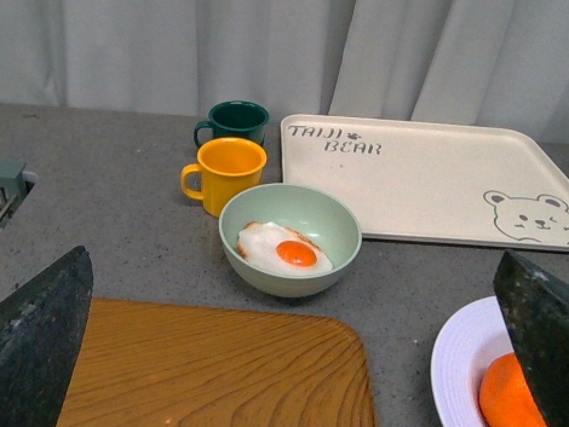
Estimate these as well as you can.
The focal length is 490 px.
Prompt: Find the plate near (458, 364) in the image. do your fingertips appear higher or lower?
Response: The fingertips are higher in the image.

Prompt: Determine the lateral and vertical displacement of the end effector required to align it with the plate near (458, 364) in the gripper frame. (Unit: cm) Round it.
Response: The gripper should go 15 centimeters right and 24 centimeters down.

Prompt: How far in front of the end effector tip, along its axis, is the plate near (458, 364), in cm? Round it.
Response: 16 centimeters.

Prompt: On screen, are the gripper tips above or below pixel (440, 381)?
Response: The gripper tips appear above pixel (440, 381) in the image.

